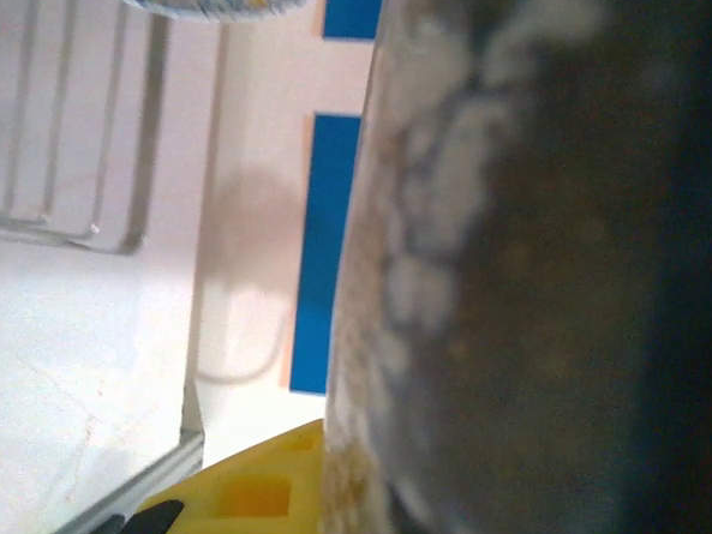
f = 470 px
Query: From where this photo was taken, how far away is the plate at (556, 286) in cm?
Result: 4.6
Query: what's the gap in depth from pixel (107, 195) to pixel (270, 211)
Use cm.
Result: 26.8
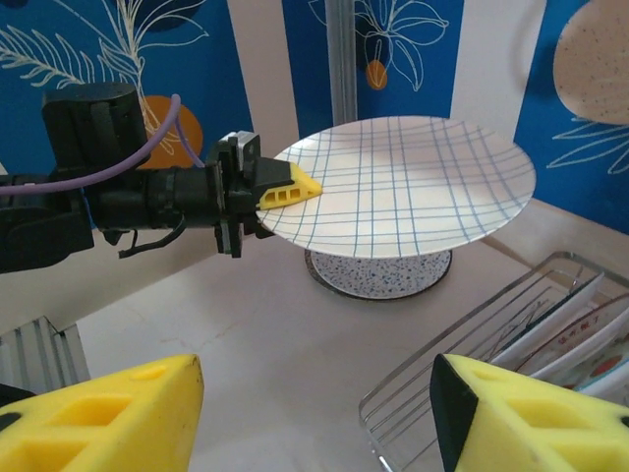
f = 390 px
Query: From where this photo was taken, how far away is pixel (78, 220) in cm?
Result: 30.5
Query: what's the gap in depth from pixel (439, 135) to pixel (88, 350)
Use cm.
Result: 22.6
